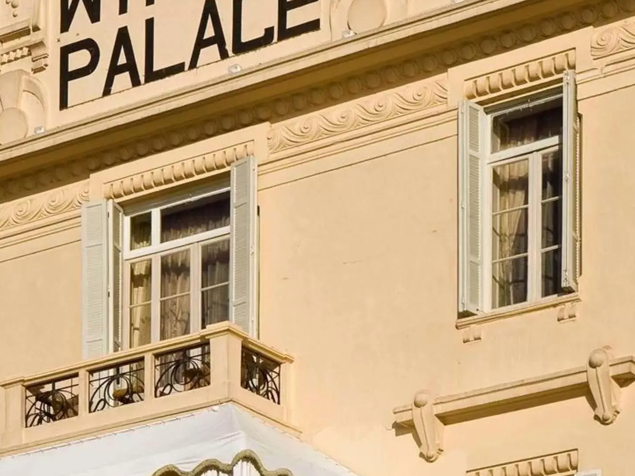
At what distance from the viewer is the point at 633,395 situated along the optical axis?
23.6 m

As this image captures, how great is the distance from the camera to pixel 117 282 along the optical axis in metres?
27.0

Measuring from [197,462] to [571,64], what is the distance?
198 inches

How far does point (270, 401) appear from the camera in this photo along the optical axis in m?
25.4

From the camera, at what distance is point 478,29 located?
2516cm

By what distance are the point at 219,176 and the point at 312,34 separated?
67.2 inches

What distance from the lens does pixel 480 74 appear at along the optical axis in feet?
82.8

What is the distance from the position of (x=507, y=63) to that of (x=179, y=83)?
12.5 ft

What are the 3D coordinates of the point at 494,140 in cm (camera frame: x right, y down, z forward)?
(165, -91, 2530)

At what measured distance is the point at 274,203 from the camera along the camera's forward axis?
2637 cm

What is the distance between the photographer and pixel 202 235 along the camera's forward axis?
27.0m

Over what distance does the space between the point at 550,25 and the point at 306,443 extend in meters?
4.51

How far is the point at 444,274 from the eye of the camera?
82.0 feet

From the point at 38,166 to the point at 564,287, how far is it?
646 cm

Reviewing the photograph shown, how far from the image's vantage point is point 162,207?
2729cm

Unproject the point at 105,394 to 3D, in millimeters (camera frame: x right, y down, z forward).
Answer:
(-2042, 1511, 25953)

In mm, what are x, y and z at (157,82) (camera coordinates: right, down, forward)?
(-1622, -1581, 27377)

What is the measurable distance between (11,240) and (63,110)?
146 centimetres
